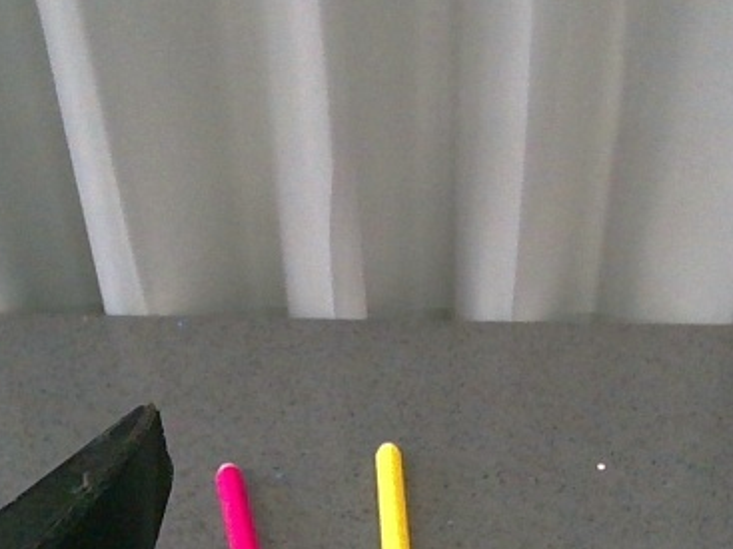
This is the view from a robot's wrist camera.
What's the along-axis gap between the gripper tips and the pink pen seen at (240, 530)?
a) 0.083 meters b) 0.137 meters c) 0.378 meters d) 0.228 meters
d

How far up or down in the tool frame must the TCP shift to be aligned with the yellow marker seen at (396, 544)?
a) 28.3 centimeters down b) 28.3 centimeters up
a

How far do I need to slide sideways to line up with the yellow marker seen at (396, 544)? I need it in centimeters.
2.0 centimeters to the left

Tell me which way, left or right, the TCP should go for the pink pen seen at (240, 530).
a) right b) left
b

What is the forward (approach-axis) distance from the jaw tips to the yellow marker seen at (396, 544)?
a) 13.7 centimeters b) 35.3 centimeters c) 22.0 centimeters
c

